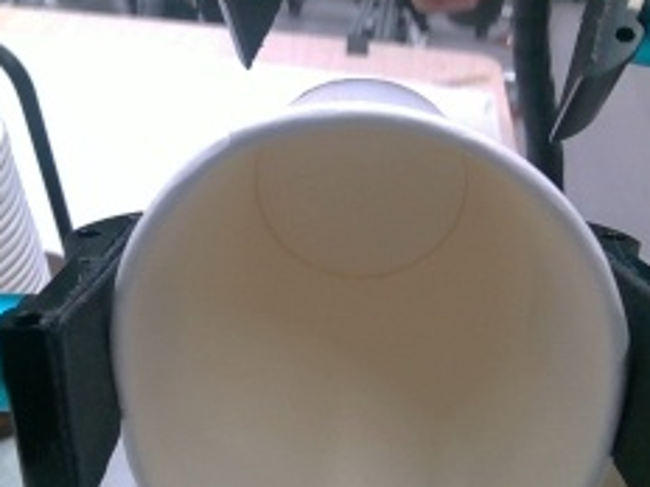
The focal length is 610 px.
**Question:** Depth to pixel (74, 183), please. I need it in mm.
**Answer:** 367 mm

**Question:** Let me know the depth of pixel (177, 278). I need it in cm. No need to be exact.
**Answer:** 8 cm

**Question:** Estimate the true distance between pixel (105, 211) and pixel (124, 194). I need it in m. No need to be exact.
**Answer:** 0.02 m

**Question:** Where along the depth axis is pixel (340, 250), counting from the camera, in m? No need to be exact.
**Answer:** 0.12 m

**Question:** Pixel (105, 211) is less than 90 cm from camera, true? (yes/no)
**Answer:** yes

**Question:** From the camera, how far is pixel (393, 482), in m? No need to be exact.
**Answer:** 0.09 m

